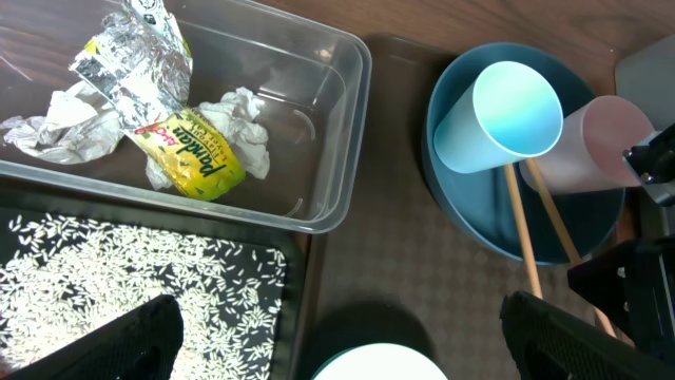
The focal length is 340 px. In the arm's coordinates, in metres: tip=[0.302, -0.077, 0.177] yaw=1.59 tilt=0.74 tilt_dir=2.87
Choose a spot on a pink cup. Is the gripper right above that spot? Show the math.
Pink cup: at (582, 167)
Going straight down, the gripper lands at: (278, 289)
Gap right in the image: about 0.221 m
Gap up in the image: about 0.094 m
Image right, in the arm's axes = (cos(yaw), sin(yaw)) = (cos(1.59), sin(1.59)) = (-0.019, 1.000)
Image up, in the arm's axes = (-sin(yaw), cos(yaw)) = (-1.000, -0.019)
Move = gap right * image right + gap up * image up = 0.221 * (-0.019, 1.000) + 0.094 * (-1.000, -0.019) = (-0.098, 0.219) m
Target = tip + move = (0.302, -0.077) + (-0.098, 0.219) = (0.204, 0.142) m
Length of the move = sqrt((-0.098)^2 + 0.219^2) = 0.240 m
Lined up (within 0.02 m)? 0.240 >= 0.02, so no
